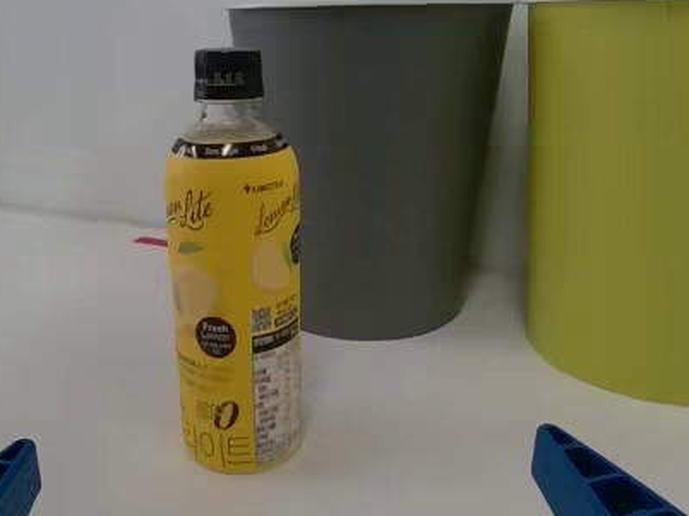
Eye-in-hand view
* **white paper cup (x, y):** White paper cup not visible
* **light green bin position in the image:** (617, 198)
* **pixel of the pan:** Not in this picture
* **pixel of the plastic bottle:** (235, 275)
